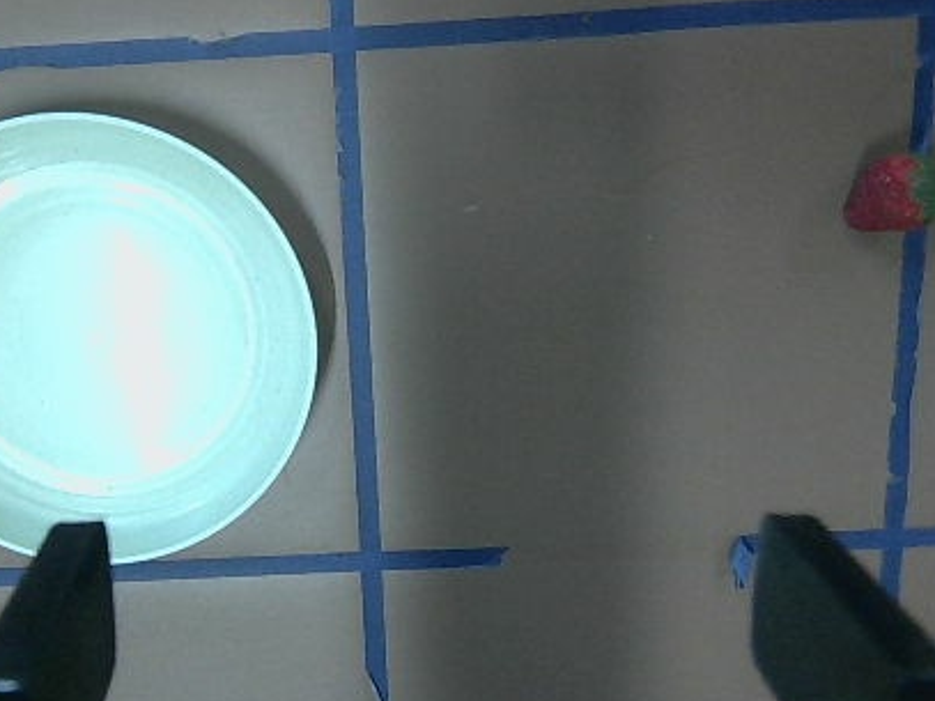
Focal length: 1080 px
How far do I need to slide sideways to line up with the strawberry? Use a full sentence.
Lining my fingers up with the strawberry takes a sideways move of 19.6 centimeters right.
Work out how far left or right the plate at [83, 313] is from the claw. Use a full sentence.
Lining my fingers up with the plate takes a sideways move of 13.5 centimeters left.
how much further forward from the gripper tips to the plate
Use a full sentence.
To be level with the plate, the gripper must still advance 30.2 centimeters.
If we only count the gripper's forward direction, how far is the strawberry from the fingertips? Use a full sentence.
Ignoring sideways offset, the strawberry is ahead of the fingertips along the gripper's pointing direction by 27.6 centimeters.
Looking through the gripper camera, what's the vertical distance between the gripper's aim line and the strawberry? Use a full sentence.
Viewed through the wrist-mounted camera, the strawberry is displaced vertically from the gripper's boresight by 2.0 centimeters up.
